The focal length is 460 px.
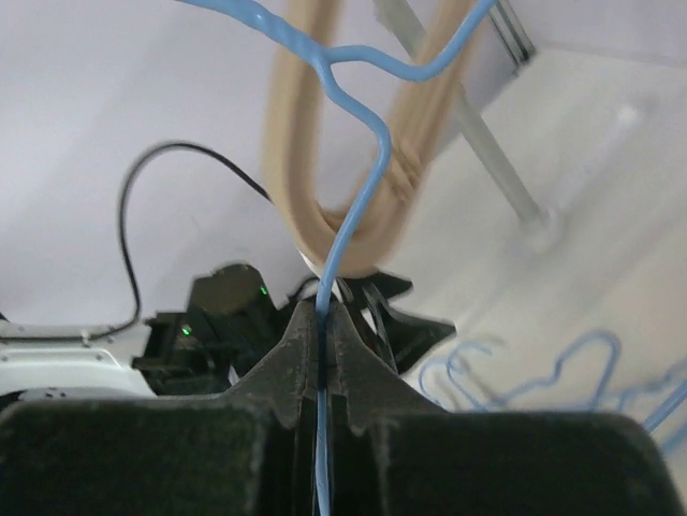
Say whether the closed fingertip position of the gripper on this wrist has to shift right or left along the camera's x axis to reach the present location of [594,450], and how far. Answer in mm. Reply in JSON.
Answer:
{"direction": "right", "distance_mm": 24}

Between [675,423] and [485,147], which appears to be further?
[485,147]

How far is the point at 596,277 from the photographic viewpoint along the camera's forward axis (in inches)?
20.05

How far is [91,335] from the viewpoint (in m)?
0.433

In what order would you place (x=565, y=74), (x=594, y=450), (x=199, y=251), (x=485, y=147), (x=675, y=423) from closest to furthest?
(x=594, y=450) → (x=675, y=423) → (x=485, y=147) → (x=565, y=74) → (x=199, y=251)

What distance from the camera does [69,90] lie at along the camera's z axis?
2.086 feet

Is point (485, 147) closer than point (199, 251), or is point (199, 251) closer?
point (485, 147)

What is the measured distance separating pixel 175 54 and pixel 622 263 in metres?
0.640

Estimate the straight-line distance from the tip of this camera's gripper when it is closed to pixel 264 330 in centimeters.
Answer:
25.9

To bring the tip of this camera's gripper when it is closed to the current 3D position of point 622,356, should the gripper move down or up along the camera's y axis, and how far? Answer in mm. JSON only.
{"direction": "down", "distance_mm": 78}

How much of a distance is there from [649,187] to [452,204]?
0.262 metres

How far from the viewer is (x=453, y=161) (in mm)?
772

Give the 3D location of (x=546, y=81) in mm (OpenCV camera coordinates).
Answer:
(317, -276, 729)

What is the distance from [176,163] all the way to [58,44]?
22.1cm

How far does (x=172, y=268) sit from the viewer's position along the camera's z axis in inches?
32.57

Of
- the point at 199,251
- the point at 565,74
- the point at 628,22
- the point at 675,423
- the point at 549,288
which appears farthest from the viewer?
the point at 199,251

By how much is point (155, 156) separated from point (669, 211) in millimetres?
690

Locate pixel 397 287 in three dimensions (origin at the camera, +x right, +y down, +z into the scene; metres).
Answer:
(0.061, 0.034, 0.532)

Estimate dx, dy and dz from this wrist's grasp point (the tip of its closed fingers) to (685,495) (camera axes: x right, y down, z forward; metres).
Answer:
(0.275, 0.169, 0.219)

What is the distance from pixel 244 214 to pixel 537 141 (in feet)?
1.605

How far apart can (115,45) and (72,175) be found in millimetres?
205

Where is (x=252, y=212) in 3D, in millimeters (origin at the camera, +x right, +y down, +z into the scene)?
(-163, -82, 827)

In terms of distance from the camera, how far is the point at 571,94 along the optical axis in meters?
0.679

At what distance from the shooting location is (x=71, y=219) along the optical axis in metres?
0.723

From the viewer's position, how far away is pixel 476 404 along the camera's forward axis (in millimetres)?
522

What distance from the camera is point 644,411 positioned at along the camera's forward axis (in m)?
0.415

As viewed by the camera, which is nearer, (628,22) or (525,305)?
(525,305)
